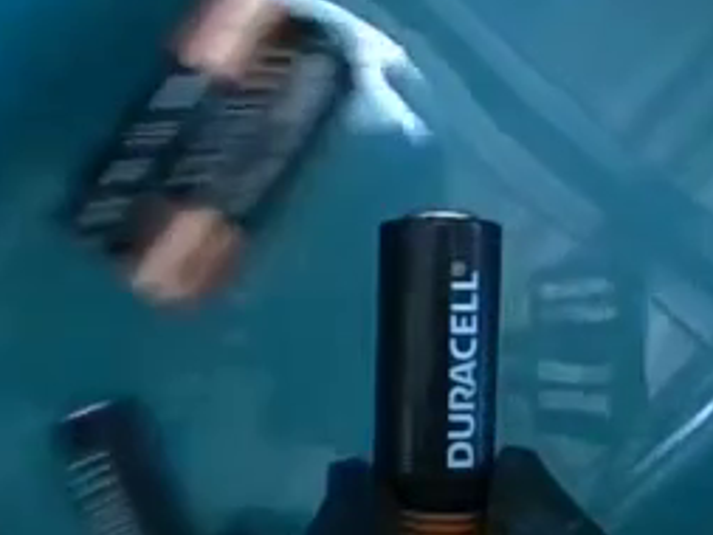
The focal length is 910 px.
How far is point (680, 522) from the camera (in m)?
0.15
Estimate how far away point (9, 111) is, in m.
0.14
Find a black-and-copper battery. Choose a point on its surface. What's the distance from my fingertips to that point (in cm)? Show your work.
Where the fingertips would meet: at (391, 515), depth ≈ 10.9 cm
Black-and-copper battery: at (438, 246), depth ≈ 9.7 cm
Ahead = object depth − fingertip depth = 9.7 − 10.9 = -1.2 cm
Right of the fingertips ≈ 0.4 cm
Down from the fingertips ≈ -3.1 cm
Total distance = √(ahead² + right² + down²) = √((-1.2)² + 0.4² + (-3.1)²) = 3.3 cm
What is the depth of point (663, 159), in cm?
14.7
